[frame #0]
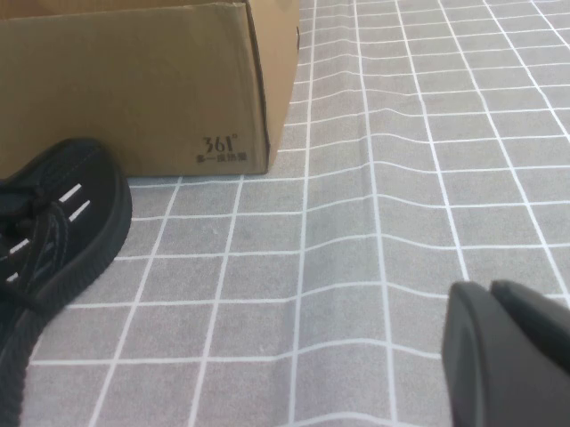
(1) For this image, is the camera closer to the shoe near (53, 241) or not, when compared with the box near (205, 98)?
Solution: yep
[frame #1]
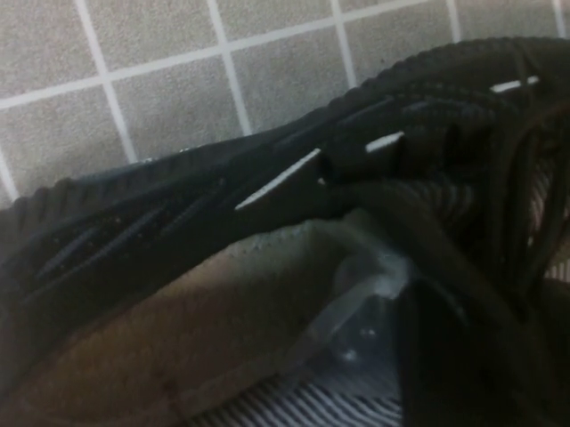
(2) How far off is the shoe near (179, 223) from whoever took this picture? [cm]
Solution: 13.1 cm
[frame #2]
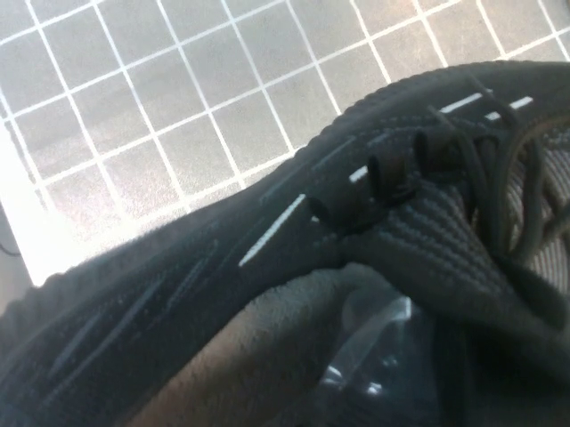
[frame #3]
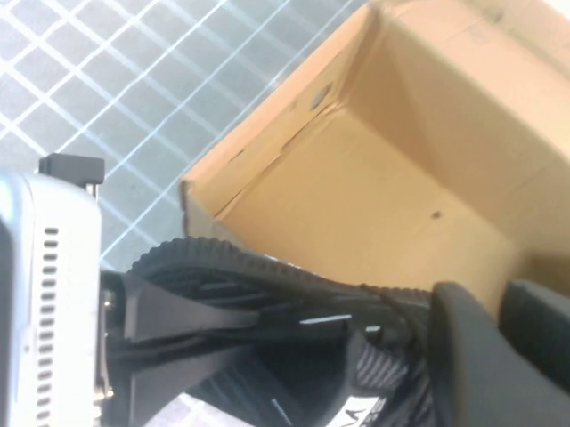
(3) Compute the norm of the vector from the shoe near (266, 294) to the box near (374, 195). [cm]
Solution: 29.4 cm
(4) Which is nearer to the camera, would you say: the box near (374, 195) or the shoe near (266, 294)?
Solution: the shoe
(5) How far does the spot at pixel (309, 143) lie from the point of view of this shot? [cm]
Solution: 50.1 cm
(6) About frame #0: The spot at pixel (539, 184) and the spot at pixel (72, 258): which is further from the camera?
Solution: the spot at pixel (539, 184)
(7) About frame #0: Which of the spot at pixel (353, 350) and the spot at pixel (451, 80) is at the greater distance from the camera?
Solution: the spot at pixel (451, 80)
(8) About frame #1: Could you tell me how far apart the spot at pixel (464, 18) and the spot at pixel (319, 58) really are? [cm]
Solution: 5.3 cm
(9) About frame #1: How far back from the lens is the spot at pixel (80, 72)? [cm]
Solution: 17.1 cm
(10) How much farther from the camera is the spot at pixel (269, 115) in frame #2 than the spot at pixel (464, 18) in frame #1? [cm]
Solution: 16.9 cm
